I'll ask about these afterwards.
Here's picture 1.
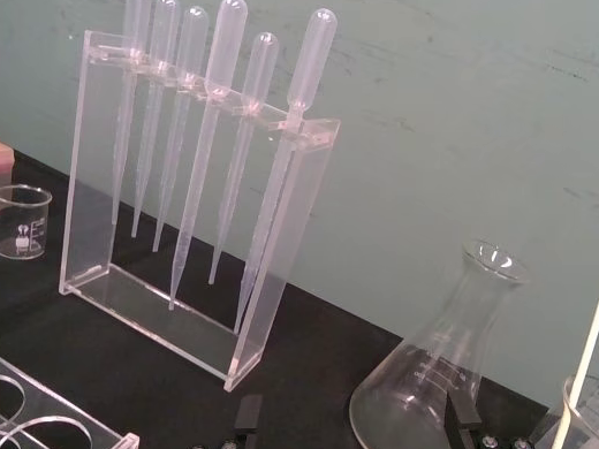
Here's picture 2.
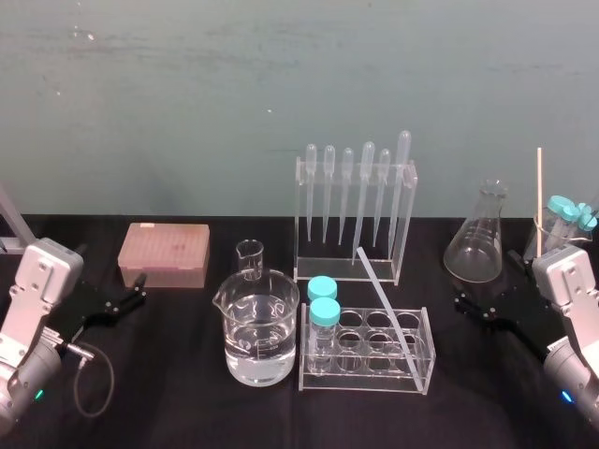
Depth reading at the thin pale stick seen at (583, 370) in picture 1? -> 26.6 cm.
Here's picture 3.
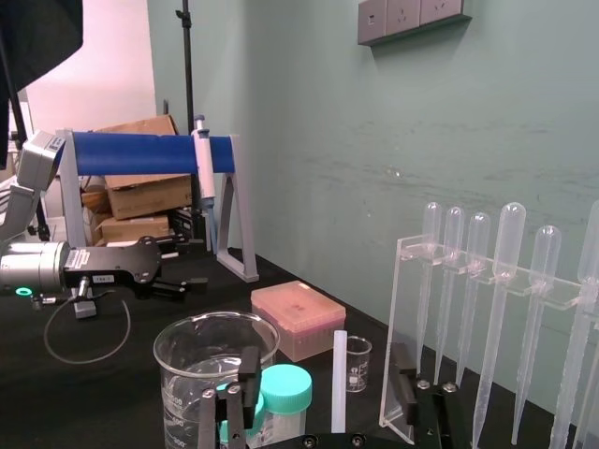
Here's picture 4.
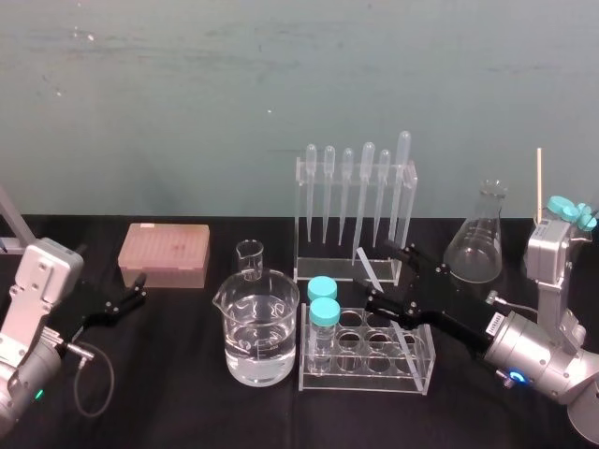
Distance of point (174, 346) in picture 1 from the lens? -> 32.5 cm.
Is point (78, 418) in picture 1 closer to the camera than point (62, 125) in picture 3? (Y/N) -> Y.
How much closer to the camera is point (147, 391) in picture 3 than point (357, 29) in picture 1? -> 22.1 cm.
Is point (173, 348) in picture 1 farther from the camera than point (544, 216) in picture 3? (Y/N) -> N.
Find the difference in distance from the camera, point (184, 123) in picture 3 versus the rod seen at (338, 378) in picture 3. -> 190.9 cm.
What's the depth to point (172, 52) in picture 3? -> 209.5 cm.
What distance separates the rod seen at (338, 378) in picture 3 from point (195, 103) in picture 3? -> 188.5 cm.
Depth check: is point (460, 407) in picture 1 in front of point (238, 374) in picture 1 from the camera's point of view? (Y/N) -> Y.
